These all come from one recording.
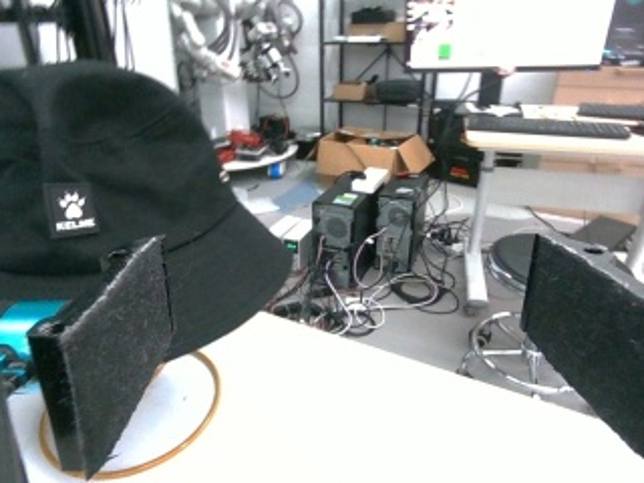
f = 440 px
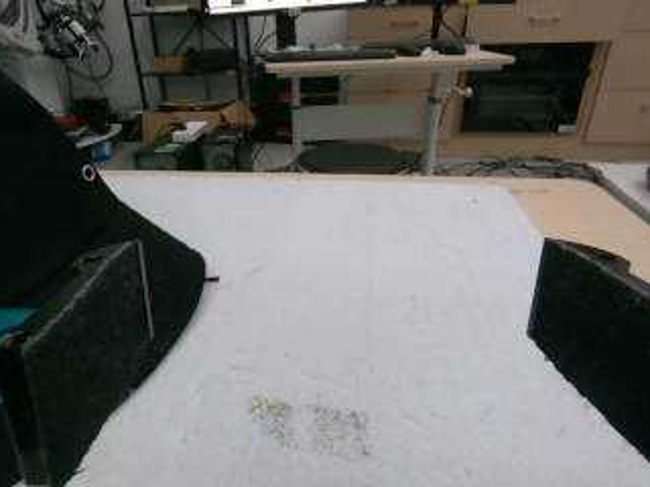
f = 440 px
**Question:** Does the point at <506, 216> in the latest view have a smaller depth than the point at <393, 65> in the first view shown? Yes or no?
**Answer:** yes

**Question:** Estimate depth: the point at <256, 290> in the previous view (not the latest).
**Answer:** 304 mm

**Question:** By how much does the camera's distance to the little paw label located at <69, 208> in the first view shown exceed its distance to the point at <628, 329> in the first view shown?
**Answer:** 174 mm

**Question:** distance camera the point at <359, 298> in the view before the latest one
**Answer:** 1736 mm

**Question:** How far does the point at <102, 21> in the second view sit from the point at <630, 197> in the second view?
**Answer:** 3379 mm

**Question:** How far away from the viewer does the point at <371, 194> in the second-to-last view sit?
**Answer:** 1710 mm

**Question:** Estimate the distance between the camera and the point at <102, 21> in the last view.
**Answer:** 3028 mm

